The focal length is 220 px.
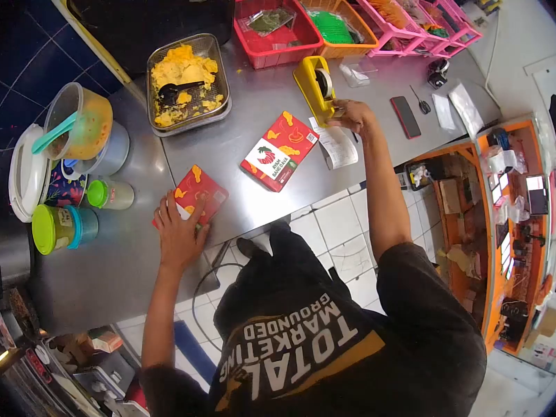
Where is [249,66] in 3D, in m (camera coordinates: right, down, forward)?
(-0.089, -0.436, 0.552)

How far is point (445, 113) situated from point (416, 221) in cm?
118.7

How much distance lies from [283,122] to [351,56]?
1.181 ft

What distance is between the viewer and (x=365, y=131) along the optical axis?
1.331ft

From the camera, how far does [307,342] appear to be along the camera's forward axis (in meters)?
0.274

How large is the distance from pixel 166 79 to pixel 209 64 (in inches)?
5.05

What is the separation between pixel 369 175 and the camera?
1.309 feet

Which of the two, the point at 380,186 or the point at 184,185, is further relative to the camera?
the point at 184,185

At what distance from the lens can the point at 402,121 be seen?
1.937ft

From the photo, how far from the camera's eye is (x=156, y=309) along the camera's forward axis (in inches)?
13.69

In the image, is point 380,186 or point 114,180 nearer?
point 380,186

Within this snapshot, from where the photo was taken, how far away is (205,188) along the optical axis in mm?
465

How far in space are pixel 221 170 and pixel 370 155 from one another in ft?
1.221

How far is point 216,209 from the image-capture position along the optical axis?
475mm

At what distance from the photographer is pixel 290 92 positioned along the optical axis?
593 mm

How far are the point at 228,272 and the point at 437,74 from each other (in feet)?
5.418

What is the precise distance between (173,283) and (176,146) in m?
0.359

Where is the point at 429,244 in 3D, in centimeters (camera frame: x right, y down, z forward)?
(130.0, 31.5, 149.2)

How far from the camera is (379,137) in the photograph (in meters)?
0.383

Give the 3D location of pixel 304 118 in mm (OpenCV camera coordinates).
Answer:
(78, -272, 604)
